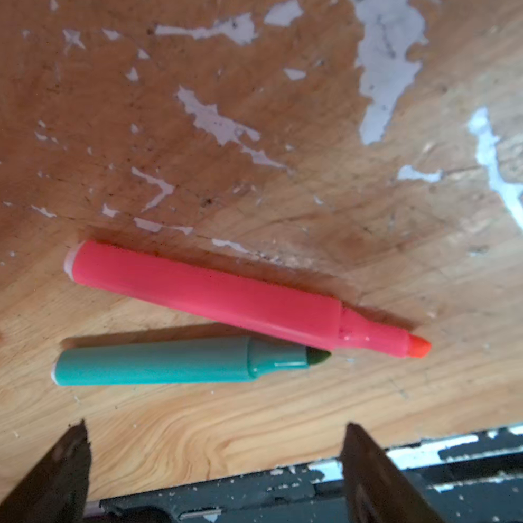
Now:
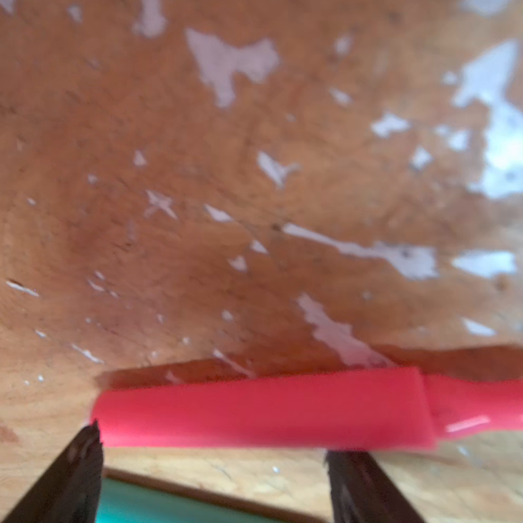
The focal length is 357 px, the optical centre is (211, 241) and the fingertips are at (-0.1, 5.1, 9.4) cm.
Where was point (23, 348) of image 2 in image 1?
out of view
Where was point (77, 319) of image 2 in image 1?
[32, 177]
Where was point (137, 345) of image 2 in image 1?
[78, 186]
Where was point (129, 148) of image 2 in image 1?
out of view
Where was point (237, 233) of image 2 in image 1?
[127, 46]
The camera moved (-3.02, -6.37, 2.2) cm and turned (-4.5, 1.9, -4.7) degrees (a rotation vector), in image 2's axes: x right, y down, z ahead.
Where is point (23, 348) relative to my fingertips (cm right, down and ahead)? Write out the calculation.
Match in image 1: out of view, so can't triangulate
Depth ≈ 13.1 cm
Right of the camera ≈ -6.9 cm
Down from the camera ≈ 3.7 cm
From the fingertips = (right, down, depth) − fingertips = (-6.9, 3.7, 13.1) − (-0.1, 5.1, 9.4) = (-6.8, -1.4, 3.7) cm
Is that point where the fingertips would close? no
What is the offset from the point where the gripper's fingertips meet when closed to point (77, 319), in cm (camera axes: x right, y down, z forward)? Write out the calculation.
Match in image 1: (32, 177)
Lens distortion: small
Without the rotation = (32, 177) rotated by (4.5, -1.9, 4.7) degrees = (21, 131)
Parallax in y = 131 − 319 = -188 px
Pixels from centre = 131 − 241 = -110 px
Depth = (focal length × move down − pixels from centre × move ahead) ÷ parallax = (357 × (-6.37) − (-110) × 2.2) ÷ (-188) = (-2274.09 − (-242)) ÷ (-188) = -2032.09 ÷ (-188) = 10.8 cm
Right of the camera ≈ -4.1 cm
Down from the camera ≈ 2.2 cm
From the fingertips = (right, down, depth) − fingertips = (-4.1, 2.2, 10.8) − (-0.1, 5.1, 9.4) = (-4.0, -2.9, 1.4) cm
Is that point where the fingertips would close? no
